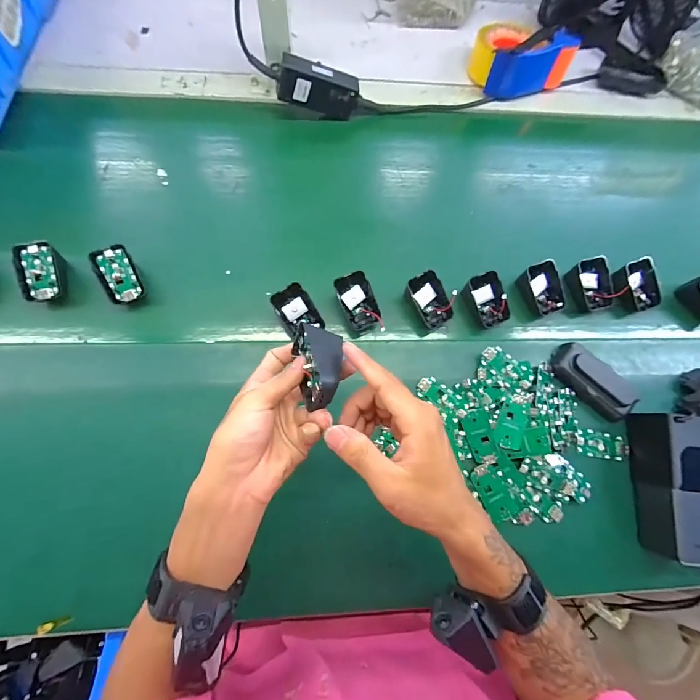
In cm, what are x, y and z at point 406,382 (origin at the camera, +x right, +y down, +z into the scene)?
(7.2, 4.1, 42.9)

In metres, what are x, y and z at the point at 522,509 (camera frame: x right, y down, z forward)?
(0.199, 0.184, 0.397)

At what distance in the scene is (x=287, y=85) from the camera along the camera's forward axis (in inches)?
19.38

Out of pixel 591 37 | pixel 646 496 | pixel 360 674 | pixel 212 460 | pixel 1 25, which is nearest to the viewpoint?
pixel 212 460

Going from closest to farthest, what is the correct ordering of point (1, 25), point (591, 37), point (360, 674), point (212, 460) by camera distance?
point (212, 460), point (360, 674), point (1, 25), point (591, 37)

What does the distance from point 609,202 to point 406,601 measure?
0.66 m

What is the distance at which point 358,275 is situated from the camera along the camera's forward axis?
1.428ft

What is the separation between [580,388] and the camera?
0.43m

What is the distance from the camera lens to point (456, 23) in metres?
0.62

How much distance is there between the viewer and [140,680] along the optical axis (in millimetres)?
251

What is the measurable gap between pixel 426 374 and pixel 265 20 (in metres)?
0.52

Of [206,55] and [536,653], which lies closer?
[536,653]

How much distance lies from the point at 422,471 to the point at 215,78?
0.67 m

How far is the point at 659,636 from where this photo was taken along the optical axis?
3.204ft

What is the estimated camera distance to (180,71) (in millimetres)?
556

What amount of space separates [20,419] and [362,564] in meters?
0.44

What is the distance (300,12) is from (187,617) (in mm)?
851

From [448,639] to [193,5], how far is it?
0.96 metres

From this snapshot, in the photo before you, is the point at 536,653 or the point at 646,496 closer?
the point at 536,653

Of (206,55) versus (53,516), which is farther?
(206,55)

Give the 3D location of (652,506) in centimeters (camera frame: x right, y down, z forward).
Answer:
(34.8, 18.0, 39.5)

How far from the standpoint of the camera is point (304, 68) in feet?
1.58

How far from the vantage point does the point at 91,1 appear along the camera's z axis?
605mm
